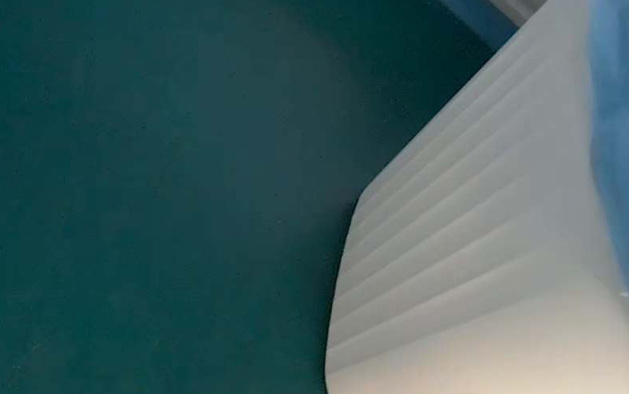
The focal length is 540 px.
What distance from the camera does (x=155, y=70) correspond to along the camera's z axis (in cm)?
37.1

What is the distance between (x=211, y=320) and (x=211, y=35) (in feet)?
0.629

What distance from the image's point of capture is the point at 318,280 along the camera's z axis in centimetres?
36.8

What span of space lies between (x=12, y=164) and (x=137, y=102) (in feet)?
0.285

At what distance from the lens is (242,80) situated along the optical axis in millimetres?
399

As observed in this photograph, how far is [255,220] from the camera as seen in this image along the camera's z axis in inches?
14.29

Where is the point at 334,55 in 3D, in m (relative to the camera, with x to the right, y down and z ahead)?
(0.013, -0.097, 0.445)

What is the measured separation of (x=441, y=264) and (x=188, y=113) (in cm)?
20.3

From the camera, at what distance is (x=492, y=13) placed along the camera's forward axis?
0.507 metres

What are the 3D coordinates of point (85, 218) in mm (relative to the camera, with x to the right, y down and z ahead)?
(-138, 13, 313)

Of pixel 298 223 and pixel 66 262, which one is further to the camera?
pixel 298 223

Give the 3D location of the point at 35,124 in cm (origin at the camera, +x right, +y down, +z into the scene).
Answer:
(-16.8, -3.9, 32.1)

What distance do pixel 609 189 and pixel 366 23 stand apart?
333 mm

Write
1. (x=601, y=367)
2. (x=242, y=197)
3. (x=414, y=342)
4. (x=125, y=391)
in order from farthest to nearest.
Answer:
(x=242, y=197), (x=125, y=391), (x=414, y=342), (x=601, y=367)

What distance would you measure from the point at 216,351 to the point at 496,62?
8.25 inches

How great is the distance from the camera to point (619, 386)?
172 millimetres

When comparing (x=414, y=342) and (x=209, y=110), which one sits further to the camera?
(x=209, y=110)

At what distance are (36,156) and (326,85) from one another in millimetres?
215

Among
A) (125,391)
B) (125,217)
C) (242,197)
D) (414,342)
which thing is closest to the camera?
(414,342)

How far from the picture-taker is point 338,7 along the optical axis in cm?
46.4

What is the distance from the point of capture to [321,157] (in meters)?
0.406

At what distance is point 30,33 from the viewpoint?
34.1 cm
